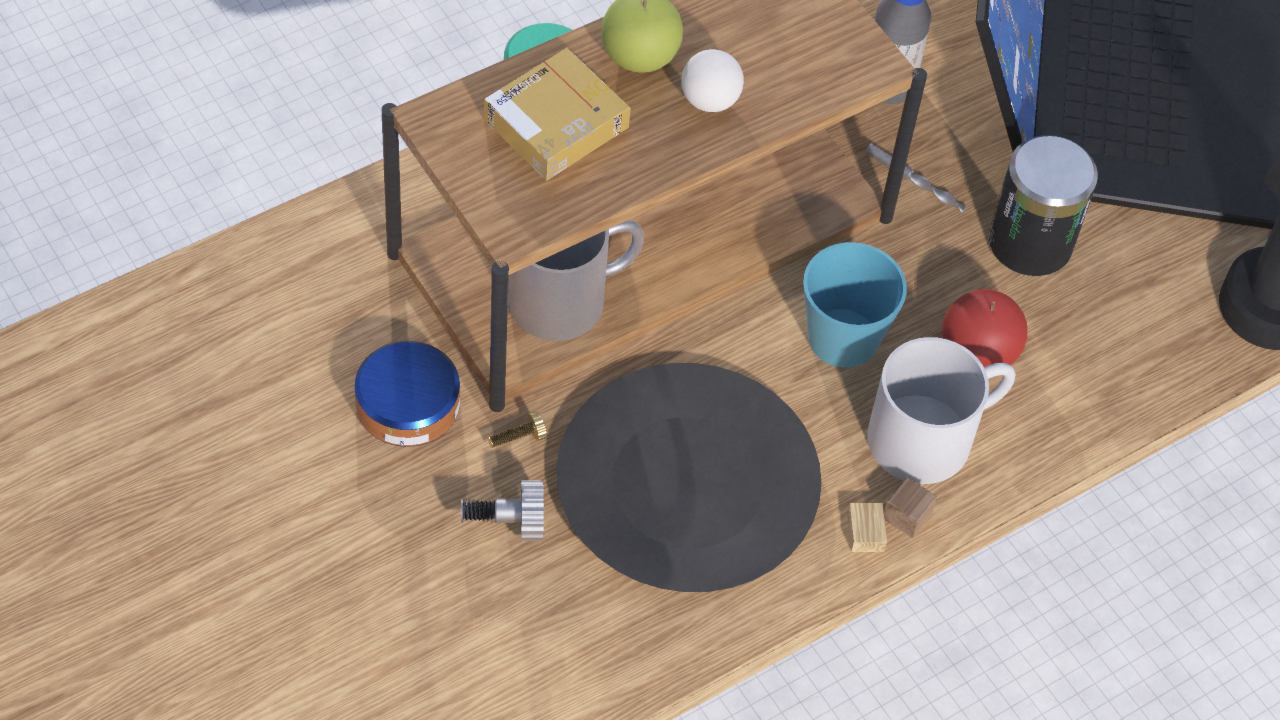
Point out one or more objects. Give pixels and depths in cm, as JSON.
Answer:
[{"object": "can", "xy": [1042, 205], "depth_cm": 212.5}, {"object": "box", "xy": [556, 113], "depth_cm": 199.5}]

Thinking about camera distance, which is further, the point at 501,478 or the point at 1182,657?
the point at 1182,657

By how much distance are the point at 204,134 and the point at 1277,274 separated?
149.1 centimetres

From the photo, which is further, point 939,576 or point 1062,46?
point 939,576

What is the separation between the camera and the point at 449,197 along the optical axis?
78.02 inches

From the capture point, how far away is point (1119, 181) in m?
2.260

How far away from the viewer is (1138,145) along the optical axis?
2282 millimetres

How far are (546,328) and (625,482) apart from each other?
0.147m

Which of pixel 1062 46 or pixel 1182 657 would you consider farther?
pixel 1182 657

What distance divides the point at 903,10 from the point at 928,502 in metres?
0.446

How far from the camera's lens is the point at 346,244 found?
7.182 ft

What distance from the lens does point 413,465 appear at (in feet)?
6.808

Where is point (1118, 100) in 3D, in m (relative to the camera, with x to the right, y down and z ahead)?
(0.430, -0.233, 2.309)

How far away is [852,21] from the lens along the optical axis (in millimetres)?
2098

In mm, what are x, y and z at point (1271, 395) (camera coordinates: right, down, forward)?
(747, 42, 3041)

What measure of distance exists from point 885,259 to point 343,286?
455 millimetres

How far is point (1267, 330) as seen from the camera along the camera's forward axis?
216.1cm

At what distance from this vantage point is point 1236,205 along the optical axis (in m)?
2.253
